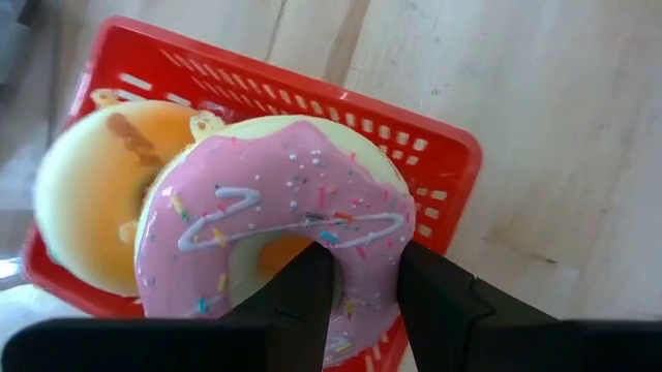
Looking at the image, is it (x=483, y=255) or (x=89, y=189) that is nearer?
(x=89, y=189)

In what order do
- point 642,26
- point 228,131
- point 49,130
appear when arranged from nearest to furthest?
point 228,131 → point 642,26 → point 49,130

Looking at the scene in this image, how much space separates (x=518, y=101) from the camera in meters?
0.16

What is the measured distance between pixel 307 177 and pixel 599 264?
149 millimetres

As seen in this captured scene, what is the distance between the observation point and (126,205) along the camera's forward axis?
9.0 centimetres

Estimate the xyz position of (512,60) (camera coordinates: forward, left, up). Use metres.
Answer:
(0.157, -0.084, 0.061)

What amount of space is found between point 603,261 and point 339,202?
142mm

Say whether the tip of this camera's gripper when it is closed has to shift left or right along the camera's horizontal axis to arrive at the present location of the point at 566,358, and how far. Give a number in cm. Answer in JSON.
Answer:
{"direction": "right", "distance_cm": 1.7}

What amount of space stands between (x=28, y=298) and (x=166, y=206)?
0.662ft

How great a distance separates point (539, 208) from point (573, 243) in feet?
0.07

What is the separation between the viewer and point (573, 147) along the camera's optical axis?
0.15m

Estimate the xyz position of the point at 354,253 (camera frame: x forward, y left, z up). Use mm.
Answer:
(85, -5, -16)

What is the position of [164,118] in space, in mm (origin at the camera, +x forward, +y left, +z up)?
(97, 49, 21)

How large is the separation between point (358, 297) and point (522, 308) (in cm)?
4.2

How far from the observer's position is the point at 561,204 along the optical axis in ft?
0.50

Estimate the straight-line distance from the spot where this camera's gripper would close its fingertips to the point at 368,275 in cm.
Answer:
2.1

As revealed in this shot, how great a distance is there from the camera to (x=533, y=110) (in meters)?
0.15

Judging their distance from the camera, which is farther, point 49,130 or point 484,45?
point 49,130

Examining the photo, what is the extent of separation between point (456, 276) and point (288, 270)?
39 mm

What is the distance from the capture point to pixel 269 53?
0.18 meters

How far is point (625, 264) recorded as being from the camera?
0.482 ft

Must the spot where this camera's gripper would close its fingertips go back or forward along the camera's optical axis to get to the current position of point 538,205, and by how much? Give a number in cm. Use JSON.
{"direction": "forward", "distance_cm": 4.4}

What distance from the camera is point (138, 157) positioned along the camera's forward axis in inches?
3.65

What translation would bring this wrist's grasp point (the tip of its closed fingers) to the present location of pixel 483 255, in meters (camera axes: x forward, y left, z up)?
(0.047, -0.060, -0.012)

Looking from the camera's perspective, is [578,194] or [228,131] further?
[578,194]

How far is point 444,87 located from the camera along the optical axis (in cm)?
16.2

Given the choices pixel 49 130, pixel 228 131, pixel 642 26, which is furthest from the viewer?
pixel 49 130
